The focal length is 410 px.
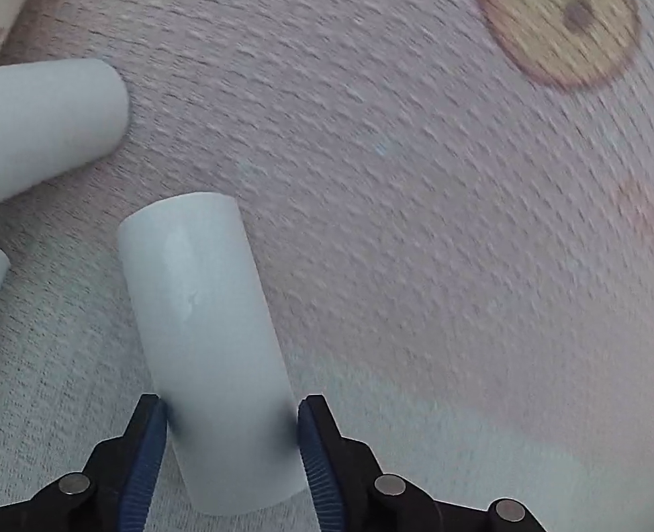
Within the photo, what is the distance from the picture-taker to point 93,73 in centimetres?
13.4

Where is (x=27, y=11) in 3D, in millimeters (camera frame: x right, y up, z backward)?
(-131, 128, -130)

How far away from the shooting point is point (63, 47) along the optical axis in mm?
143

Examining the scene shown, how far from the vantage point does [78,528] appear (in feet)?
0.174

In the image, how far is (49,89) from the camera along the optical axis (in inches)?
4.44

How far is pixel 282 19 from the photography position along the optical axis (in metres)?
0.148

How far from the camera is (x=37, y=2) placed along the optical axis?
5.08 inches

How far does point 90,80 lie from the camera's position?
13.2 centimetres

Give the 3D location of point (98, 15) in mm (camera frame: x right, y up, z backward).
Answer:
(-93, 115, -138)

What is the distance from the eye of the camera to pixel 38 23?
13.5 centimetres

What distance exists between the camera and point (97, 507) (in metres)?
0.059
